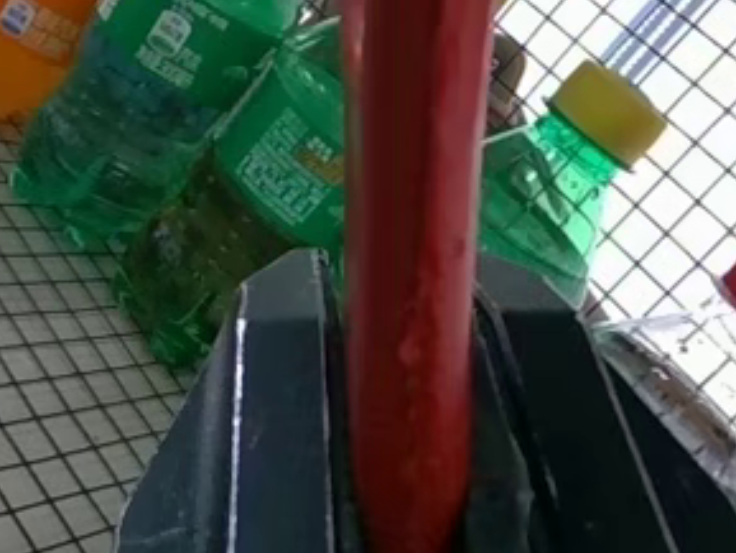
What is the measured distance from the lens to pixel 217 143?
0.32 metres

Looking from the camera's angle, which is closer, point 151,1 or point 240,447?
point 240,447

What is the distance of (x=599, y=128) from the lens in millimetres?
277

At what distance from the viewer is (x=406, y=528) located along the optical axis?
0.210 ft

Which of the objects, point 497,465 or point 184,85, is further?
point 184,85

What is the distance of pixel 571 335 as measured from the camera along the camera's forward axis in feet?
0.25

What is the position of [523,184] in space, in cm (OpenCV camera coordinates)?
(4.2, -2.6, 28.2)

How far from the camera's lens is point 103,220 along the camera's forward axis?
0.35 m

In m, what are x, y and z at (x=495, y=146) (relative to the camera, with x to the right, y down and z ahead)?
(0.036, -0.037, 0.288)

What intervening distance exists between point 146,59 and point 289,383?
0.888ft

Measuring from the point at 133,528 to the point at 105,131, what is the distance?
0.939 ft

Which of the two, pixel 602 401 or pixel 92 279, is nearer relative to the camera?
pixel 602 401

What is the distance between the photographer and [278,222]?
30.8 cm

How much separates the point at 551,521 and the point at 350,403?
0.046ft

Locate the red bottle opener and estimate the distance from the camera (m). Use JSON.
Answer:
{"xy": [424, 90], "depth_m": 0.057}

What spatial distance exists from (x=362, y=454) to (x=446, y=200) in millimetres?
17

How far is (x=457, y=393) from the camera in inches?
2.45

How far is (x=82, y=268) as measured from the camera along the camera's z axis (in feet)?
1.14
